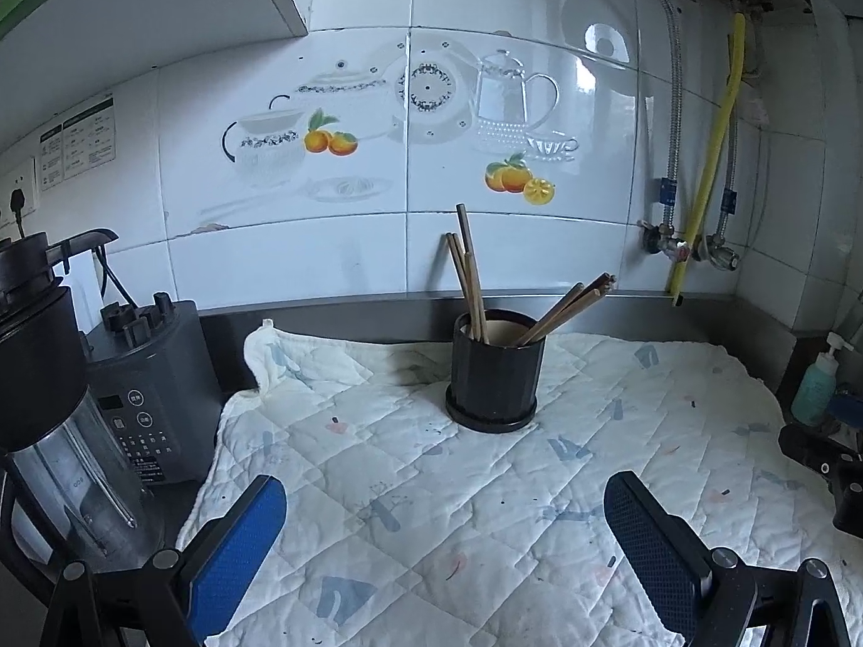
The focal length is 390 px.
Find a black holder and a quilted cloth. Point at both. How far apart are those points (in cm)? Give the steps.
Black holder: pixel (492, 384), depth ≈ 41.6 cm
Quilted cloth: pixel (447, 585), depth ≈ 27.0 cm
Difference across the image ≈ 16.1 cm
Depth difference = 41.6 - 27.0 = 14.6 cm
Distance = √(difference across the image² + depth difference²) = √(16.1² + 14.6²) = 21.7 cm
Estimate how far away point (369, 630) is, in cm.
23.1
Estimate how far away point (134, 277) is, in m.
0.410
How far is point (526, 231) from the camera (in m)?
0.498
